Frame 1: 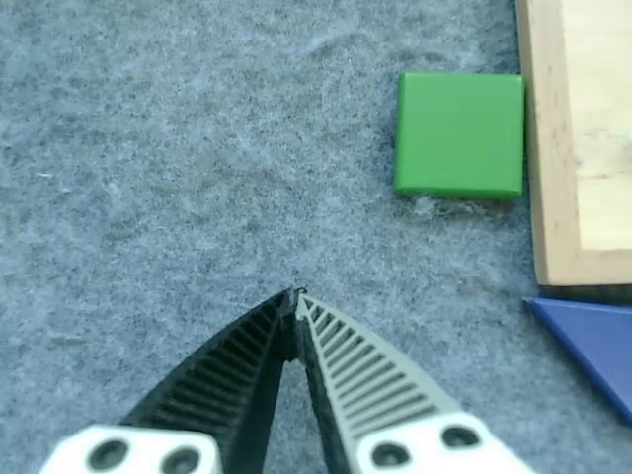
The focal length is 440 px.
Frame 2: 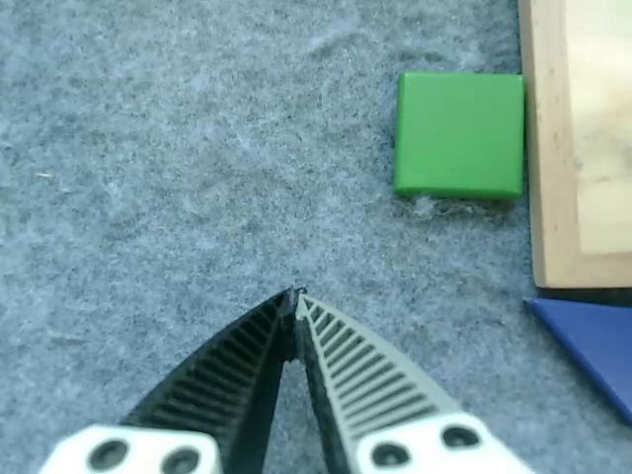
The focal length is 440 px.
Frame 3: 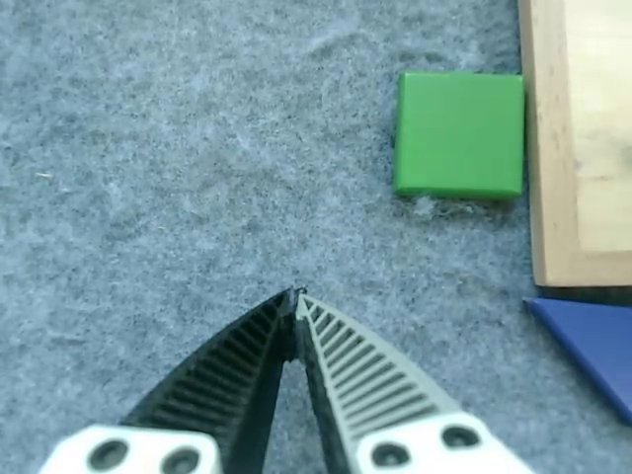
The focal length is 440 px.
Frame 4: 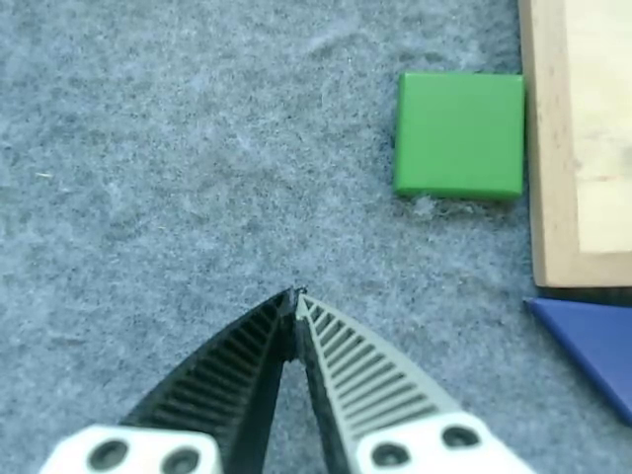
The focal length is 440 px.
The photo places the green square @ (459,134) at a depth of 12.4 centimetres.
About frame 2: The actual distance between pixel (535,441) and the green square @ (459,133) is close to 8.8 centimetres.
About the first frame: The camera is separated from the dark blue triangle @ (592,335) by 11.7 centimetres.
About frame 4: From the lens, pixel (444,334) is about 12.8 centimetres away.
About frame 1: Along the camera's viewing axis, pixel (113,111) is 14.0 centimetres out.
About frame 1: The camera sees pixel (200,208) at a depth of 13.6 centimetres.
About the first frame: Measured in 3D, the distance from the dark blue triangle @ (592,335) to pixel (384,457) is 7.6 centimetres.
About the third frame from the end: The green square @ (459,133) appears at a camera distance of 12.4 centimetres.
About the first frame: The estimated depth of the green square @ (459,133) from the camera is 12.4 centimetres.
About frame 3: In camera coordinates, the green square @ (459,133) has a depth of 12.4 centimetres.
